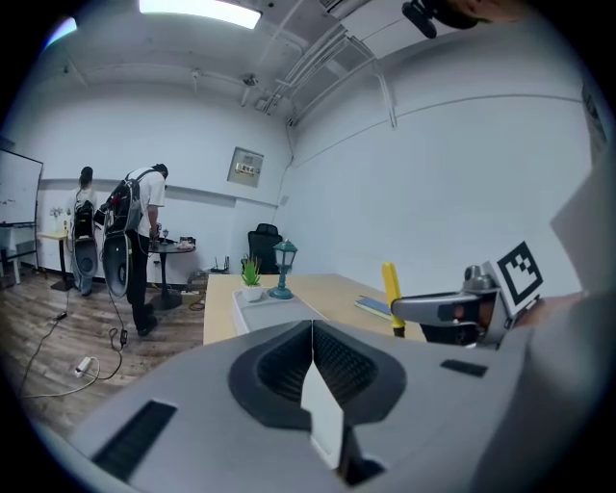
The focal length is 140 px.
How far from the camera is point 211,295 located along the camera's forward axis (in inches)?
20.36

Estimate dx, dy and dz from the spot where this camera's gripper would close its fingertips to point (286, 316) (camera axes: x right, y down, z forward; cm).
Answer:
(-6.7, 12.6, 23.8)

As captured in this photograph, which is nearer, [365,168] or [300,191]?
[365,168]

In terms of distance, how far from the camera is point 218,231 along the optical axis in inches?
76.31

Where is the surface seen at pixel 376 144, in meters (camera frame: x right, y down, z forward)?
(0.579, -0.873, 1.032)

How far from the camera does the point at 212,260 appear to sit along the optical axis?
1.939 m

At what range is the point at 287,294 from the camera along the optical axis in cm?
45.5

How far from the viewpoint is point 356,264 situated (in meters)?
1.175

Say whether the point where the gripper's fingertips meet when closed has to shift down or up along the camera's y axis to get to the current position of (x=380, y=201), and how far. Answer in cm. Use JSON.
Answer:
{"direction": "up", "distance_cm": 39.5}

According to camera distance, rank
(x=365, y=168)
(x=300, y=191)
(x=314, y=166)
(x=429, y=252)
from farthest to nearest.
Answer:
(x=300, y=191) > (x=314, y=166) > (x=365, y=168) > (x=429, y=252)

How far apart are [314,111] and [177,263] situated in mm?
3089

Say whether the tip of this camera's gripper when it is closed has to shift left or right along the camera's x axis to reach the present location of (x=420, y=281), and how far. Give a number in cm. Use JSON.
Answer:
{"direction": "right", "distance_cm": 68.3}

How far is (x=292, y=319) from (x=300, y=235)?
1.572 metres

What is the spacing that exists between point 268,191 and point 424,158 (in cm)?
207.8

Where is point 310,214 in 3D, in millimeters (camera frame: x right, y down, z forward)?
(13, -392, 1744)

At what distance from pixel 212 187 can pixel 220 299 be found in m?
1.924

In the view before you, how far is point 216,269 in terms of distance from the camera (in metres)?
1.819

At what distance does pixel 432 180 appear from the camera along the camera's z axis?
710mm

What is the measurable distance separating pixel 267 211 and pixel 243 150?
3.410 feet

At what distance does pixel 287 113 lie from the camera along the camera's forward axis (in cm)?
195.7

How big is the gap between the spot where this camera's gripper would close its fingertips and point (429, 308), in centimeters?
13.5

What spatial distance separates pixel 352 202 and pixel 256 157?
1.770 metres

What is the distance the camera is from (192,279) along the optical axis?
1623 millimetres

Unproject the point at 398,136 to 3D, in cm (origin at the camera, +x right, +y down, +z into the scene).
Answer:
(70.0, -86.2, 86.5)

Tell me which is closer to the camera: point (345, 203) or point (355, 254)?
point (355, 254)

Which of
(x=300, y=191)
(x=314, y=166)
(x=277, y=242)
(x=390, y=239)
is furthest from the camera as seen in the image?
(x=277, y=242)

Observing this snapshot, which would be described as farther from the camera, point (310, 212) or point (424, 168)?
point (310, 212)
